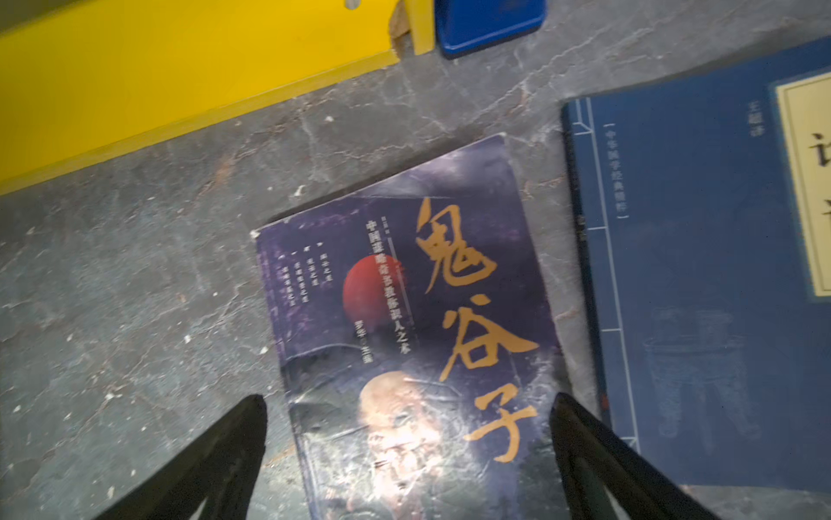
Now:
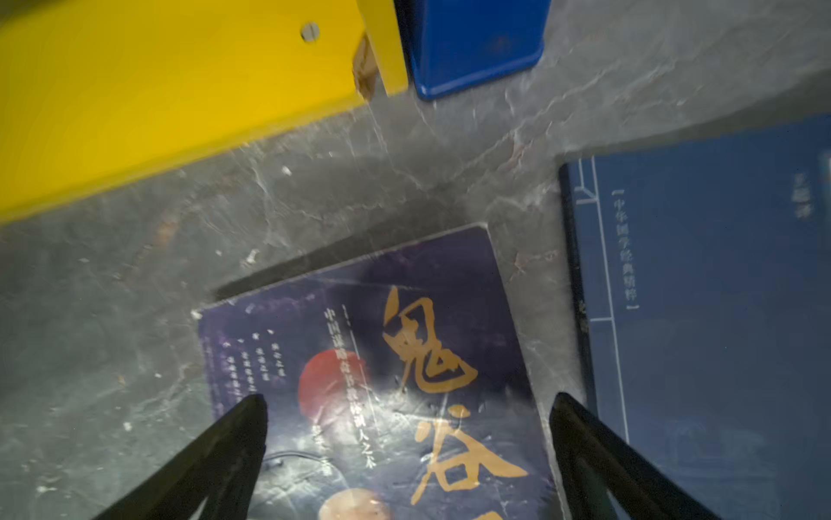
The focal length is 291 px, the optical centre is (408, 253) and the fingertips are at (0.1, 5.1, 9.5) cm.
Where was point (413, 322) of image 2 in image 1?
[442, 226]
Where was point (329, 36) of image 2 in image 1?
[369, 4]
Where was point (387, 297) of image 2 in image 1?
[420, 206]
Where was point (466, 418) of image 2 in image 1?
[487, 305]
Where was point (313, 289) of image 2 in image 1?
[357, 205]
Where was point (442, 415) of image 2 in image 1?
[466, 304]
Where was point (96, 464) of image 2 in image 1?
[158, 373]
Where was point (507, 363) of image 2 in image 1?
[521, 255]
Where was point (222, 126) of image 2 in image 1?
[276, 80]
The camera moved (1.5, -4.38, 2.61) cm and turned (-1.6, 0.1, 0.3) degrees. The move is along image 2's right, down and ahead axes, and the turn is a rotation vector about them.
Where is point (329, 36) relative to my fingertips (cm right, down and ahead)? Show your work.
Same point in image 1: (369, 4)
Lens distortion: small, but non-square pixels can throw off triangulation
Estimated depth ≈ 14.9 cm
Right of the camera ≈ -4.1 cm
Down from the camera ≈ -10.4 cm
From the fingertips = (right, down, depth) - fingertips = (-4.1, -10.4, 14.9) - (0.1, 5.1, 9.5) = (-4.2, -15.5, 5.4) cm
Between the fingers? no
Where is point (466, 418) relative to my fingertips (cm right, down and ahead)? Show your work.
Same point in image 1: (487, 305)
Lens distortion: small
Without the rotation = (487, 305) rotated by (1.6, -0.1, -0.3) degrees = (486, 296)
Disparity in y = 296 - 418 = -122 px
Pixels from centre = 296 - 253 = 43 px
Depth = (focal length * move down - pixels from centre * move ahead) / disparity = (291 * (-4.38) - 43 * 2.61) / (-122) = (-1274.58 - 112.23) / (-122) = -1386.81 / (-122) = 11.4 cm
Right of the camera ≈ 2.3 cm
Down from the camera ≈ 6.1 cm
From the fingertips = (right, down, depth) - fingertips = (2.3, 6.1, 11.4) - (0.1, 5.1, 9.5) = (2.2, 1.0, 1.9) cm
Between the fingers? maybe
